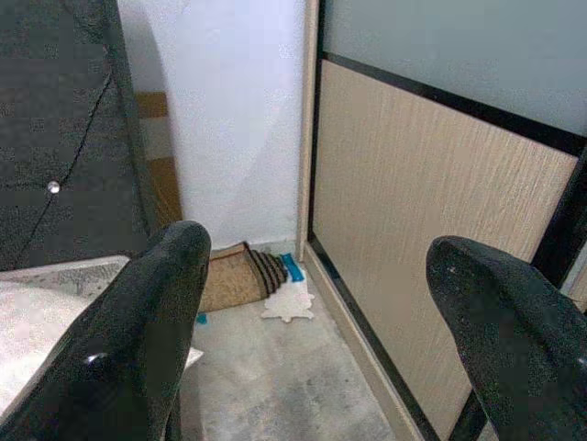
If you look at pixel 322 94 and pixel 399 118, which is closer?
pixel 399 118

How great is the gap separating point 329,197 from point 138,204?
539 millimetres

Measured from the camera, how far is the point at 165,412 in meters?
0.07

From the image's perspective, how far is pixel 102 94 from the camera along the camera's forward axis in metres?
0.58

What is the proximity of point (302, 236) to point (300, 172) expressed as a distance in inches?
8.54

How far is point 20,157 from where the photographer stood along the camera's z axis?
0.59 meters

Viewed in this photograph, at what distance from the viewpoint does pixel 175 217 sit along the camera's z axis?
1.09m

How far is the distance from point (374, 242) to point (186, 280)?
2.589ft

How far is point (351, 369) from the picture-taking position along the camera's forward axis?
945mm

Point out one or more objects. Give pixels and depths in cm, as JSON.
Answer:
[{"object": "mat", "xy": [233, 276], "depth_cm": 111.5}, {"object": "white scrap", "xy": [289, 301], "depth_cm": 112.5}]

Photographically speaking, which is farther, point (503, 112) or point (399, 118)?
point (399, 118)

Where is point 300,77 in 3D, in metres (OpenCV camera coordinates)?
(0.010, -0.412, 1.077)

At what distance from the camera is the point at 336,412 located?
0.85 metres

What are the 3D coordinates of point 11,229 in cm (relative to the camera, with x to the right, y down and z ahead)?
(-48.8, 1.5, 63.5)

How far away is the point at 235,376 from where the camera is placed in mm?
913

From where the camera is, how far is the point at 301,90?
1.09m

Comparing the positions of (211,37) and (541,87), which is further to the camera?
(211,37)

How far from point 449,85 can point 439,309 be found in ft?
1.81
